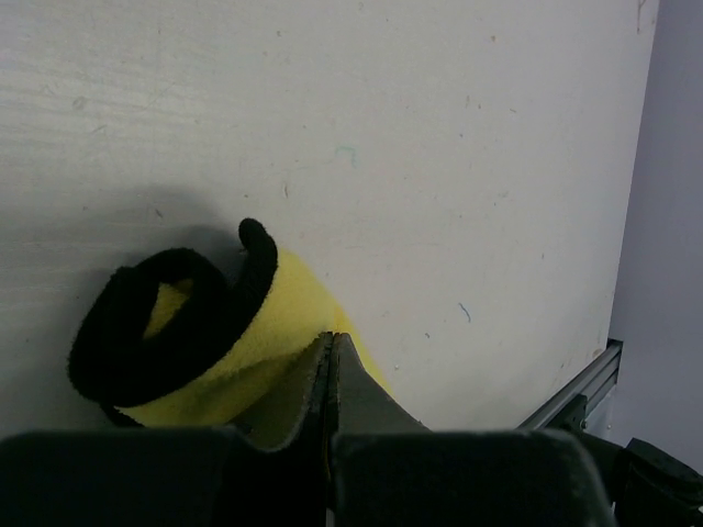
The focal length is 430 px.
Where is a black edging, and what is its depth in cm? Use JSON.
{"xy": [118, 368], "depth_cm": 10.8}
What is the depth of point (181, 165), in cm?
13.6
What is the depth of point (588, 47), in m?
0.388
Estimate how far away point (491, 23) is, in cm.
25.9
